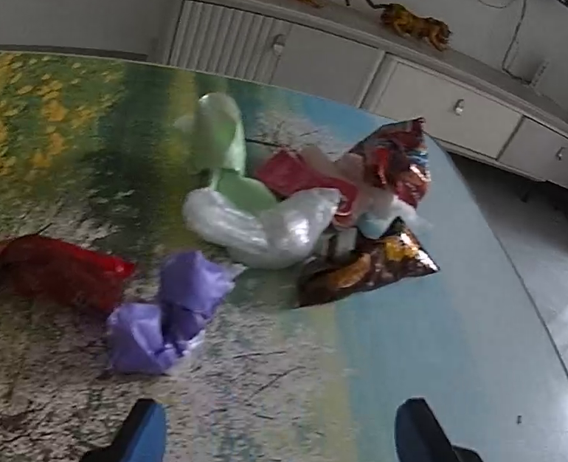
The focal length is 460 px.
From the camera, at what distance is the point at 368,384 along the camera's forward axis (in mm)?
228

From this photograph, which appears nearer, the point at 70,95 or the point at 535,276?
the point at 70,95

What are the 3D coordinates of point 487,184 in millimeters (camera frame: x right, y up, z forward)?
(823, 208, 1711)

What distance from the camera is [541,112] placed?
1441mm

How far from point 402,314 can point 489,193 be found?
5.172 feet

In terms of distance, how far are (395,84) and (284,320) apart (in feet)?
4.013

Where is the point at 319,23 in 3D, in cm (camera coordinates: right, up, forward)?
(9.4, 56.8, 114.0)

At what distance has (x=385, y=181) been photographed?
31.4cm

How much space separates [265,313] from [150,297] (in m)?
0.063

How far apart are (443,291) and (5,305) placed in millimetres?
278

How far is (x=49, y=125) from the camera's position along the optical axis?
0.313 m

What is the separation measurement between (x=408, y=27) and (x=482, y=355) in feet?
4.300

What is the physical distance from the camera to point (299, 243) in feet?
0.841

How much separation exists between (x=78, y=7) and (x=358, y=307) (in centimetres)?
140.9

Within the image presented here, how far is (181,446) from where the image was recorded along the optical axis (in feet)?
0.564

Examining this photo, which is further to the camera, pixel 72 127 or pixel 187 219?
pixel 72 127

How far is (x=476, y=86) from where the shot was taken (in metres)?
1.343

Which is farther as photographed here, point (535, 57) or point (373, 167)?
point (535, 57)

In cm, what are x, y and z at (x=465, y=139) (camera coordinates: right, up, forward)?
(63.7, 33.4, 149.0)

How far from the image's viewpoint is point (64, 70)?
0.386 metres

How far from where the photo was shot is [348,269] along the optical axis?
252 millimetres

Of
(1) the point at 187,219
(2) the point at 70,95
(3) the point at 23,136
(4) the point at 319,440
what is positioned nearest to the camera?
(4) the point at 319,440

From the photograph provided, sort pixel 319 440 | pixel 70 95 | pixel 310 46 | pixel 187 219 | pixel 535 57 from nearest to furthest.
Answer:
pixel 319 440, pixel 187 219, pixel 70 95, pixel 310 46, pixel 535 57
